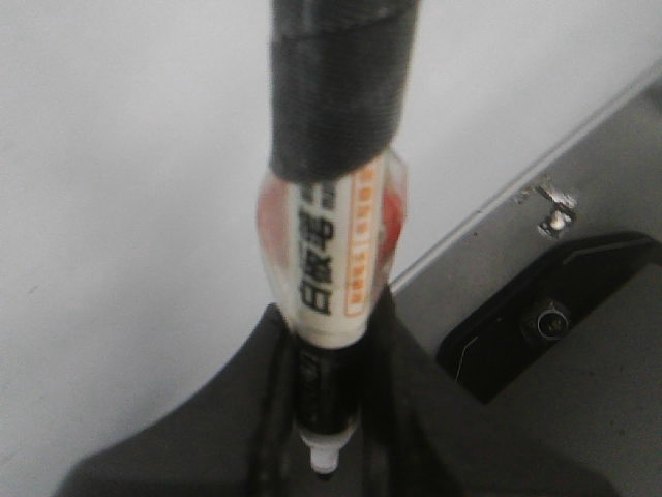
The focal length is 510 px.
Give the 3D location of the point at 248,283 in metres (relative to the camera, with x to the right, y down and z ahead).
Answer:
(-0.050, 0.034, 0.302)

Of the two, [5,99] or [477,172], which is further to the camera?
[477,172]

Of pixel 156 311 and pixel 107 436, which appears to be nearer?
pixel 156 311

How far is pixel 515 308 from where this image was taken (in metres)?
0.959

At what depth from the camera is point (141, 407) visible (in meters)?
0.318

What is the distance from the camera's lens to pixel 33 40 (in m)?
0.170

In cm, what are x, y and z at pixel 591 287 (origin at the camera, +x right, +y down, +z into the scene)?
(45.8, 10.9, 90.3)

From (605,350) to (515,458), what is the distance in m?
0.800

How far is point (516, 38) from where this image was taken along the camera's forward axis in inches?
11.57

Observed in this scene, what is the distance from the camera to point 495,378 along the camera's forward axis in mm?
897

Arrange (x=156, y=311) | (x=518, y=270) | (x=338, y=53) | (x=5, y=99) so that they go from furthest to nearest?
(x=518, y=270) > (x=156, y=311) > (x=5, y=99) > (x=338, y=53)

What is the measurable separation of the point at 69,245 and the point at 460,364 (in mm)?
850

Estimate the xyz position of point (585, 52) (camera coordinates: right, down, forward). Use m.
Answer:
(0.166, -0.113, 0.335)

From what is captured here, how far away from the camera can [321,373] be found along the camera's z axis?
107mm

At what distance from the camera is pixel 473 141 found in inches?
13.12

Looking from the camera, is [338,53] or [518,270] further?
[518,270]

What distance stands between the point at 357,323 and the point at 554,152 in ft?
1.118

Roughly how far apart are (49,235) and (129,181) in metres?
0.040

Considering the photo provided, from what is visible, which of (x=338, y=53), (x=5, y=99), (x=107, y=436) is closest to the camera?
(x=338, y=53)

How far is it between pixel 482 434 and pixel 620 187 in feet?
3.765

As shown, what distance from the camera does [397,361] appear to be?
91mm

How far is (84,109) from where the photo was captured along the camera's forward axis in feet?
0.629

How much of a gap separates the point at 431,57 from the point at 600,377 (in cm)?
62.8
